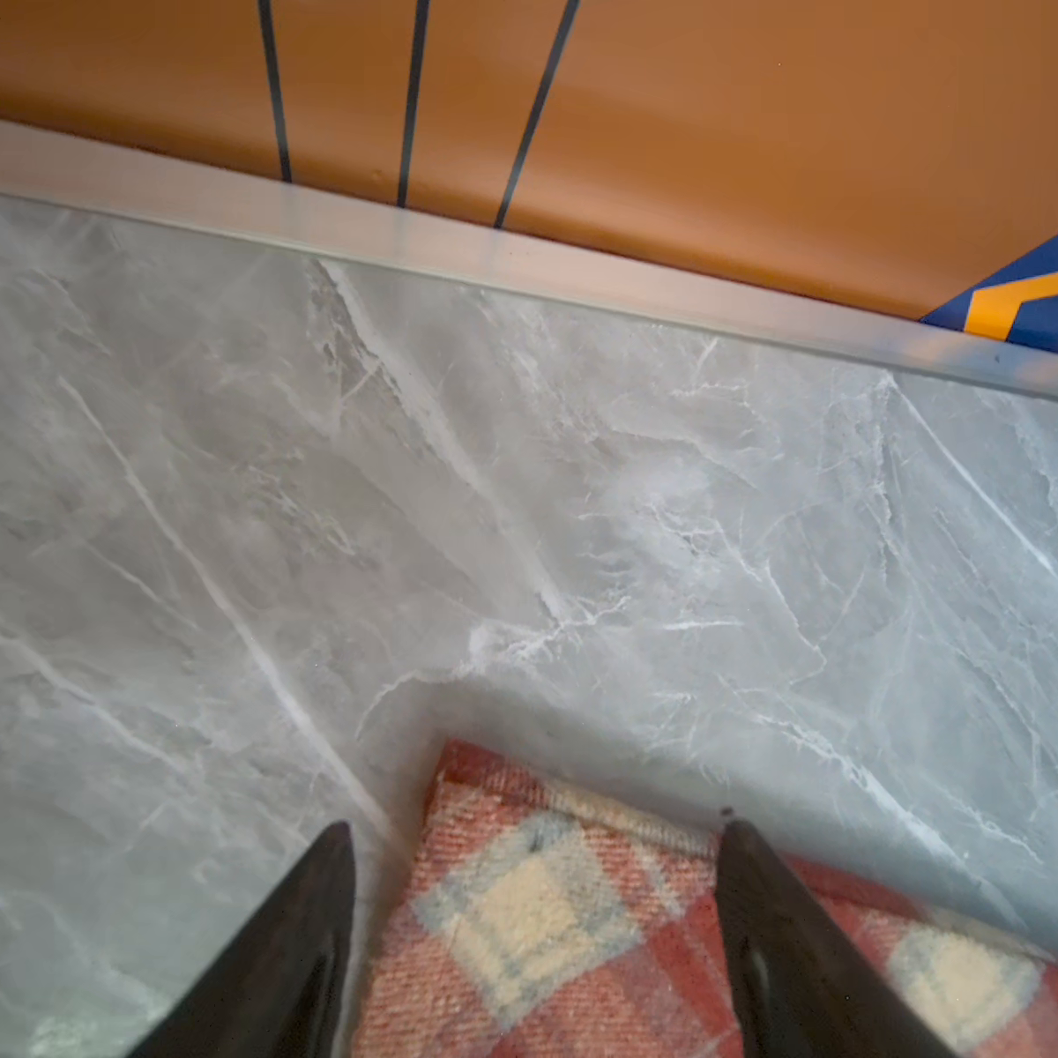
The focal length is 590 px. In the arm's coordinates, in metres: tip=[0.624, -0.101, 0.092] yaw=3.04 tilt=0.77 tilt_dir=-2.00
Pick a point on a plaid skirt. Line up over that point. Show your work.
Plaid skirt: at (520, 915)
Spot straight below the gripper: (472, 803)
Offset right in the picture ≈ 0.016 m
Offset up in the picture ≈ -0.029 m
Picture right, in the arm's axes = (cos(yaw), sin(yaw)) = (cos(3.04), sin(3.04)) = (-0.995, 0.101)
Picture up, in the arm's axes = (-sin(yaw), cos(yaw)) = (-0.101, -0.995)
Move = offset right × picture right + offset up × picture up = 0.016 × (-0.995, 0.101) + (-0.029) × (-0.101, -0.995) = (-0.013, 0.030) m
New position = tip + move = (0.624, -0.101) + (-0.013, 0.030) = (0.611, -0.071) m
Distance to move = √((-0.013)² + 0.030²) = 0.033 m
Lined up already (within 0.02 m)? 0.033 ≥ 0.02, so no
